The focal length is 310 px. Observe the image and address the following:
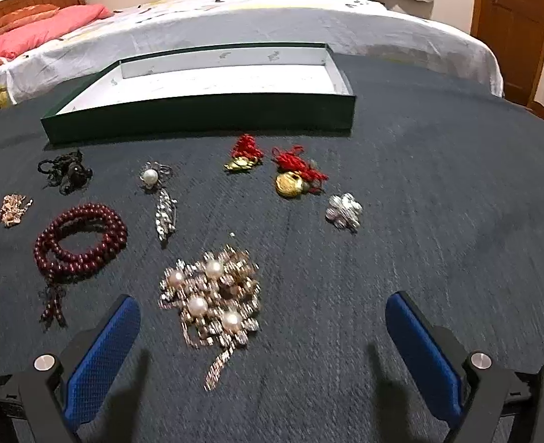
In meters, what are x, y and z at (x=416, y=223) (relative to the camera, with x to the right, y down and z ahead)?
(0.092, 0.002, 0.179)

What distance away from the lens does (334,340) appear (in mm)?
130

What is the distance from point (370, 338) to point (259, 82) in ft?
1.061

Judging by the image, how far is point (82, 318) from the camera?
0.135 meters

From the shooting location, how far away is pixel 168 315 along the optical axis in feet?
0.459

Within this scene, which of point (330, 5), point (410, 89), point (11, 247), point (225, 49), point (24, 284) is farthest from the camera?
point (330, 5)

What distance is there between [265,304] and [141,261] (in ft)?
0.250

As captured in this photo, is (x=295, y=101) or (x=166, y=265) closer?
(x=166, y=265)

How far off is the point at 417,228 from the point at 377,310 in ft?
0.221

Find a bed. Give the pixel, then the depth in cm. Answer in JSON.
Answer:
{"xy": [210, 19], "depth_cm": 52.6}

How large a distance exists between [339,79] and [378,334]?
0.885 feet

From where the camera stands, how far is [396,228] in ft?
0.578

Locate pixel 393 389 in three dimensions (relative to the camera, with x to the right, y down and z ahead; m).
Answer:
(0.053, 0.073, 0.110)

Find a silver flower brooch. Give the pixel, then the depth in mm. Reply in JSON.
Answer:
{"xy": [343, 210], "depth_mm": 177}

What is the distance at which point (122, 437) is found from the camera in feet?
0.309

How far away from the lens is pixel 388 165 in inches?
8.79

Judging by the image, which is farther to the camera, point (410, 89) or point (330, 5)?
point (330, 5)

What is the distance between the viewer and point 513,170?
0.221 metres

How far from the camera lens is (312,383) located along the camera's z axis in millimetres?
116
